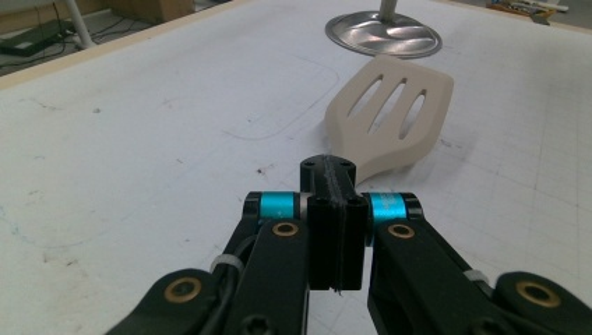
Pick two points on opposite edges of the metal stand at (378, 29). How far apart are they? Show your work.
True size ≈ 14.0 cm
Endpoints: (326, 29), (430, 29)
Apparent size = 430 − 326 = 104 px
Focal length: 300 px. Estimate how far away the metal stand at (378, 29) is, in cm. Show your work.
Depth = focal length × true size ÷ apparent size = 300 × 14.0 ÷ 104 = 40.4 cm
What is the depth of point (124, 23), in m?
2.069
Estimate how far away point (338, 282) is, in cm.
7.7
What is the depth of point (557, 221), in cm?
18.6
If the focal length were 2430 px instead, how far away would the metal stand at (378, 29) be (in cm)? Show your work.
Depth = focal length × true size ÷ apparent size = 2430 × 14.0 ÷ 104 = 327.1 cm
